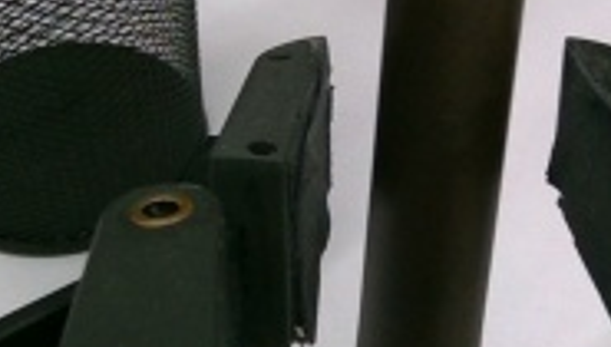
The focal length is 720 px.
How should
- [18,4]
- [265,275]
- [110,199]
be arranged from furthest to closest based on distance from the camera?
1. [110,199]
2. [18,4]
3. [265,275]

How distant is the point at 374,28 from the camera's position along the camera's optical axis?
0.282 m

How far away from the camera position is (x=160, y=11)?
168 mm

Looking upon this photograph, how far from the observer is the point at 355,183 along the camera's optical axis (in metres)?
0.233

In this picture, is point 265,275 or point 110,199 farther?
point 110,199

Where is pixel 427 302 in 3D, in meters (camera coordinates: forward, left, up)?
(0.095, -0.016, -0.017)

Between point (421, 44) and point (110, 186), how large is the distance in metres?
0.133

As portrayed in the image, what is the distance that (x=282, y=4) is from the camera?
0.286 m

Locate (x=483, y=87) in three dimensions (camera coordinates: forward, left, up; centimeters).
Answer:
(8.5, -2.2, 1.0)

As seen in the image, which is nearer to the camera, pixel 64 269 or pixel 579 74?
pixel 579 74

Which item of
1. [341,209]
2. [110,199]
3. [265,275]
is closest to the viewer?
[265,275]

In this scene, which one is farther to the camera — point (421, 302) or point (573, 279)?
point (573, 279)

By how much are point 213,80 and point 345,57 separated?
0.164 ft

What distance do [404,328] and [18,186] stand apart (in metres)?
0.127

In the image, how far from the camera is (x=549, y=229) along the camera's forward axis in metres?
0.225

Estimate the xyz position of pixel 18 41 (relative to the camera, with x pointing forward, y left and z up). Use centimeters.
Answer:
(15.1, 5.8, 2.7)

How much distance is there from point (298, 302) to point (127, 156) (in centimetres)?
12.0

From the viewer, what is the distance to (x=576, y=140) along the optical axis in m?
0.096

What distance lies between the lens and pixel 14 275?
0.681ft

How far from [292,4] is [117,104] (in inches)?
4.97

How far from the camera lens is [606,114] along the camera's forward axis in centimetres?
8.6

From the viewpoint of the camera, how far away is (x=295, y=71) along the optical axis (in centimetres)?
9.7
